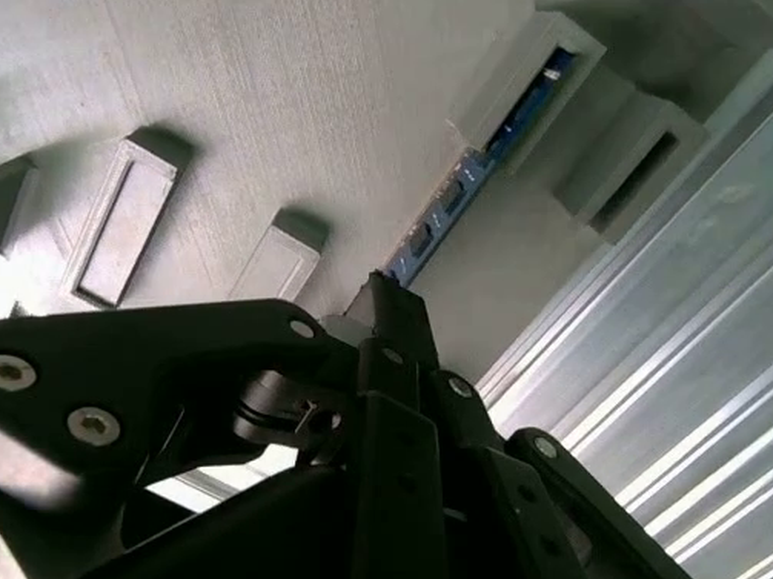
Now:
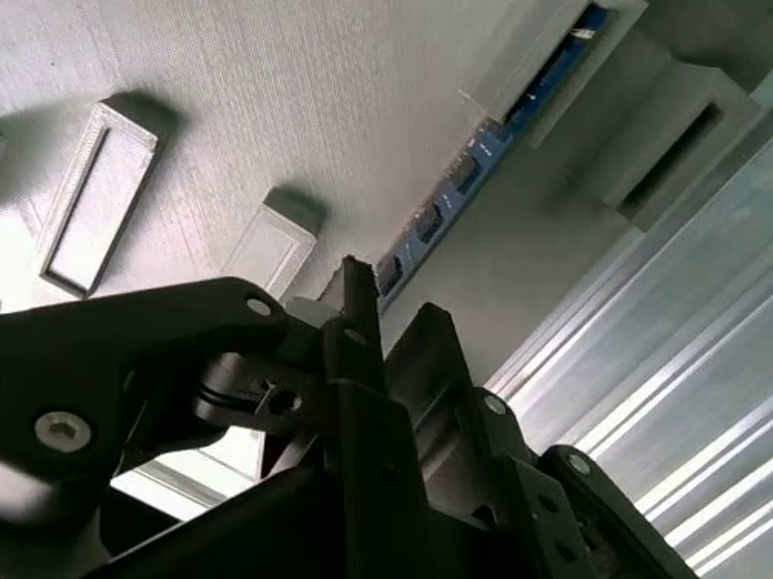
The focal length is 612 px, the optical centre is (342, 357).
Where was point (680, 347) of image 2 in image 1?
[658, 345]
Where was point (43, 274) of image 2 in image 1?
[74, 290]
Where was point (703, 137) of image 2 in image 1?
[662, 161]
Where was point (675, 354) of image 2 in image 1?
[654, 351]
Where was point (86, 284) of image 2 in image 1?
[113, 299]
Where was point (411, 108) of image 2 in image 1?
[403, 136]
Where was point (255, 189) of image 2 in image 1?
[264, 211]
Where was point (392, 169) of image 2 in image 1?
[387, 191]
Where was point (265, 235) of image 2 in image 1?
[273, 252]
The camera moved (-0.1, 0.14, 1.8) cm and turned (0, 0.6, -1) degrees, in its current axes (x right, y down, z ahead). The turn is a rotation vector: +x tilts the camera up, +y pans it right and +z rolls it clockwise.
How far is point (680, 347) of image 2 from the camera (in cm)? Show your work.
Match in image 1: (658, 345)
Lens distortion: small
Without the rotation = (658, 345) rotated by (0, -0.6, 1) degrees = (650, 350)
Shift in x = 650 - 680 = -30 px
Pixels from centre = 650 - 342 = 308 px
Depth = (focal length * move right - pixels from centre * move ahead) / shift = (612 * (-0.1) - 308 * 1.8) / (-30) = (-61.2 - 554.4) / (-30) = -615.6 / (-30) = 20.5 cm
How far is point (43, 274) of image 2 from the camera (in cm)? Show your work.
Match in image 1: (74, 290)
Lens distortion: small
Without the rotation = (74, 290) rotated by (0, -0.6, 1) degrees = (68, 285)
Shift in x = 68 - 43 = 25 px
Pixels from centre = 68 - 342 = -274 px
Depth = (focal length * move right - pixels from centre * move ahead) / shift = (612 * (-0.1) - (-274) * 1.8) / 25 = (-61.2 - (-493.2)) / 25 = 432 / 25 = 17.3 cm
